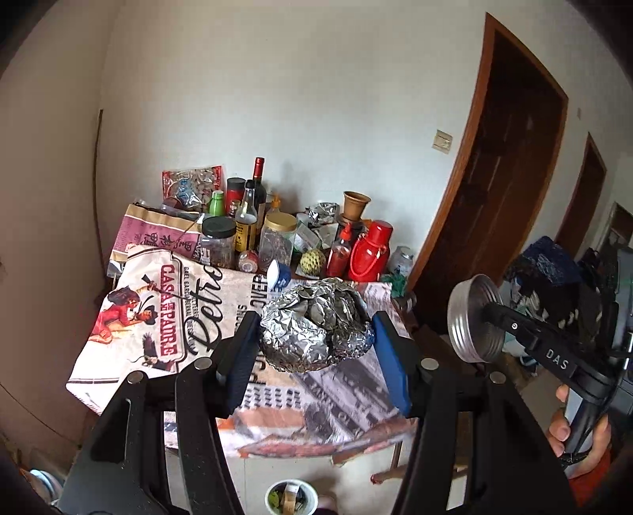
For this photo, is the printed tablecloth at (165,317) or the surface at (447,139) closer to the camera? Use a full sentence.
In the depth comparison of the printed tablecloth at (165,317) and the surface at (447,139), the closer one is the printed tablecloth at (165,317).

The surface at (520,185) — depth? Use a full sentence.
The surface at (520,185) lies at roughly 1.159 metres from the camera.

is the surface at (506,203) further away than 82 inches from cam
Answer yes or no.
No.

